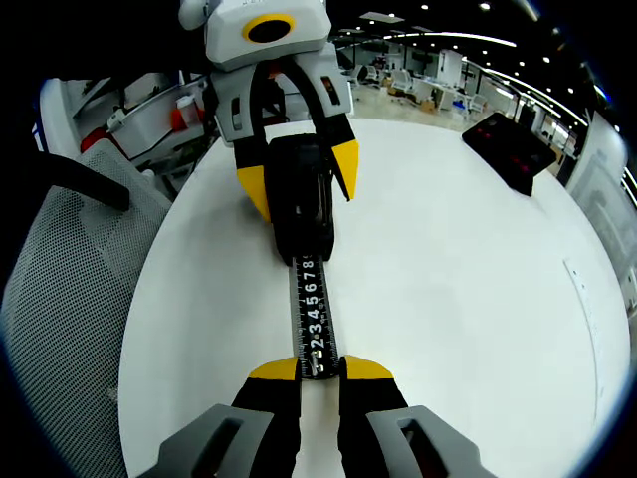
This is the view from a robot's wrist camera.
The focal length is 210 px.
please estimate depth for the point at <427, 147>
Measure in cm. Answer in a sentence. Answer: Seen from the camera, the point at <427, 147> lies at a depth of 31.3 centimetres.
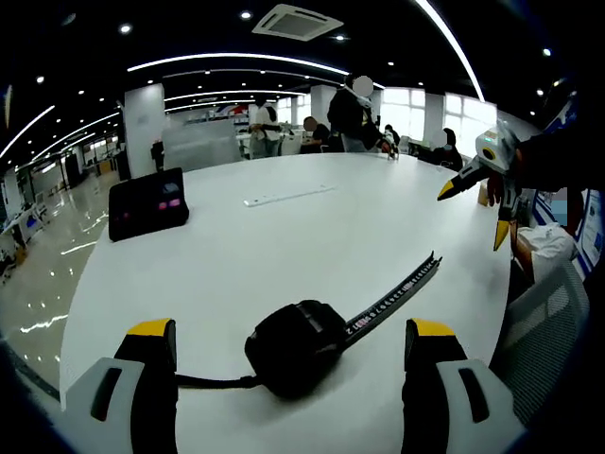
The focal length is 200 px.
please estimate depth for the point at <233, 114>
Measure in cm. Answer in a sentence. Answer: Seen from the camera, the point at <233, 114> lies at a depth of 503.8 centimetres.
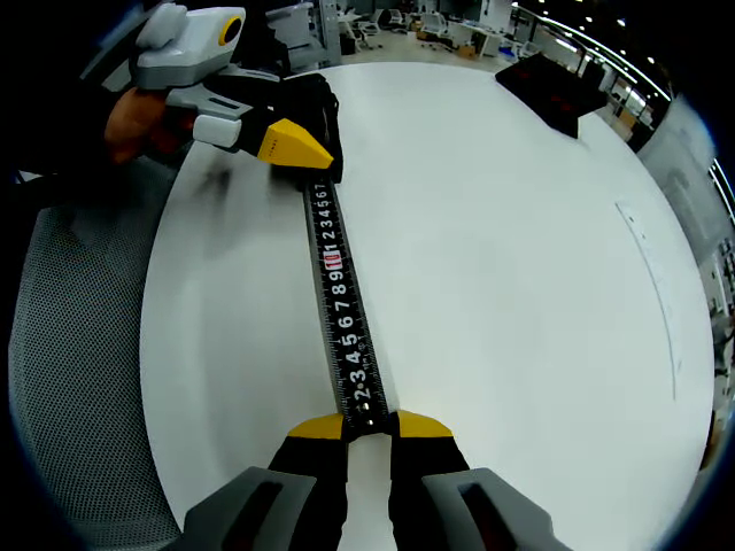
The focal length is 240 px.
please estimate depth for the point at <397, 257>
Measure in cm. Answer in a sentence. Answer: Seen from the camera, the point at <397, 257> lies at a depth of 15.8 centimetres.
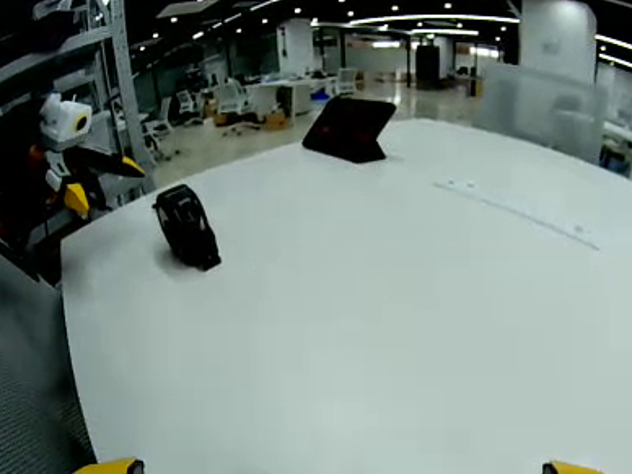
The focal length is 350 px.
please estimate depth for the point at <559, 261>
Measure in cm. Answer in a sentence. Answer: Seen from the camera, the point at <559, 261> lies at a depth of 34.2 centimetres.
